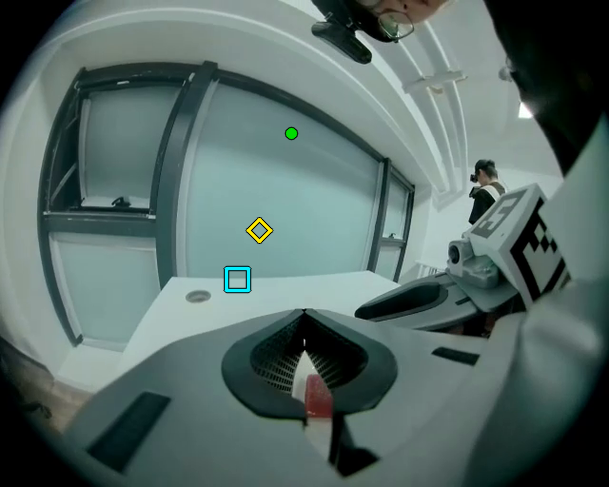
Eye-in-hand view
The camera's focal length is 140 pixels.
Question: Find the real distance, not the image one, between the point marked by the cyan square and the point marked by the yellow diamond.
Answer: 0.416 meters

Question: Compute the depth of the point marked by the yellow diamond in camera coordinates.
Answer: 0.809 meters

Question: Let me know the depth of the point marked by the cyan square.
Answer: 0.441 meters

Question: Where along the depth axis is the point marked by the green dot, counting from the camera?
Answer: 0.776 meters

